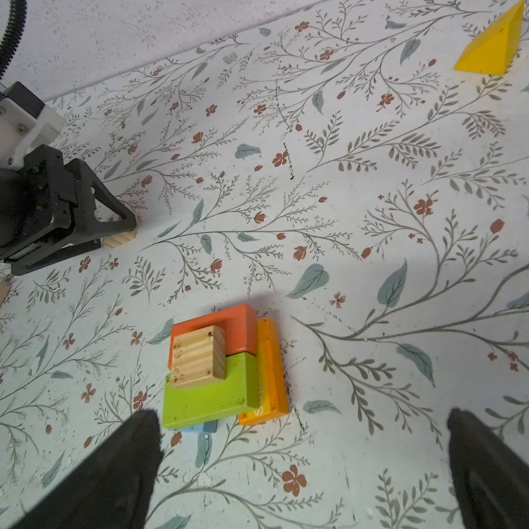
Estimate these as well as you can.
[request] If you flipped this picture across its vertical axis, on which side of the red block located at (237, 319) would the yellow block located at (489, 53) be: left or right?
[reply] Left
[request] Tap the yellow block located at (489, 53) on its right side, camera view. Does the yellow block located at (489, 53) end up farther or closer, relative to the lime-green block located at (227, 398)?
[reply] Closer
[request] Which sideways direction, left or right, would bring the gripper nearer to the lime-green block located at (227, 398) as the camera sees it?
[reply] Left
